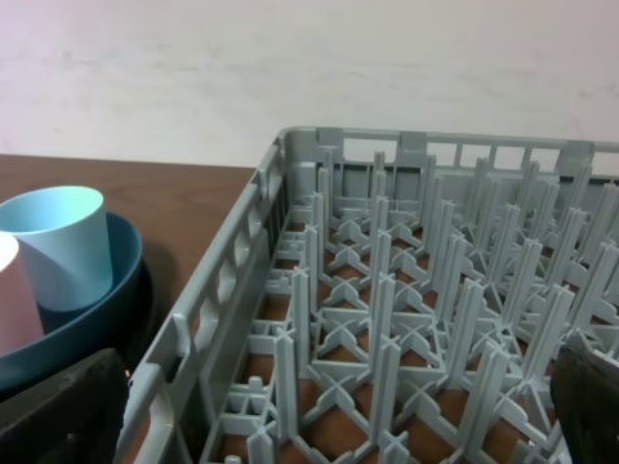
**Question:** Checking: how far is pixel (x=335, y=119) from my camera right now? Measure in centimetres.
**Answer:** About 57.4 centimetres

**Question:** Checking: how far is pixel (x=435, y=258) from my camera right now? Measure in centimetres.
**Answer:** About 37.6 centimetres

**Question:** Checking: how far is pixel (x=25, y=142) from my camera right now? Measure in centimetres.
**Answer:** About 66.1 centimetres

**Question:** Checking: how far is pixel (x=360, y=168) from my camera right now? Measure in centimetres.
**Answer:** About 47.1 centimetres

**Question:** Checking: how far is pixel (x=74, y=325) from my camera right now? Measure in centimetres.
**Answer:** About 28.1 centimetres

